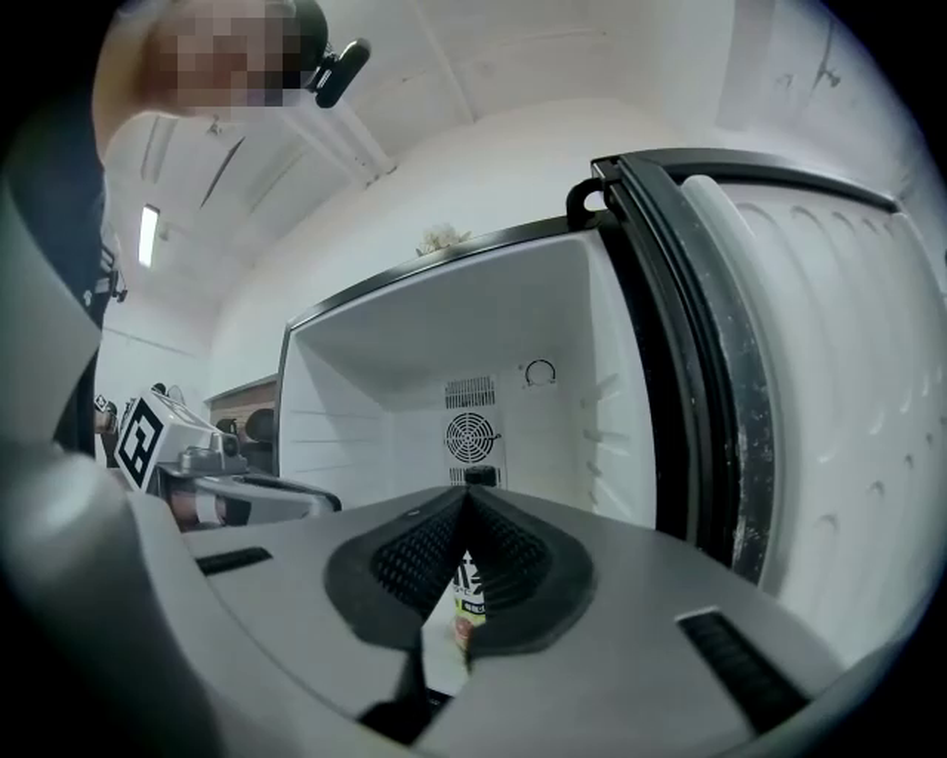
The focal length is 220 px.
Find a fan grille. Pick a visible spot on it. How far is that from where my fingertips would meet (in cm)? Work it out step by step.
Where the fingertips would meet: at (459, 479), depth ≈ 10.7 cm
Fan grille: at (471, 437), depth ≈ 36.2 cm
Ahead = object depth - fingertip depth = 36.2 - 10.7 = 25.5 cm
Right of the fingertips ≈ 0.3 cm
Down from the fingertips ≈ 5.1 cm
Distance = √(ahead² + right² + down²) = √(25.5² + 0.3² + 5.1²) = 26.0 cm
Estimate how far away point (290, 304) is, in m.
1.253
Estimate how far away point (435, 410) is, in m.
0.397
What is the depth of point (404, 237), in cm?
95.5
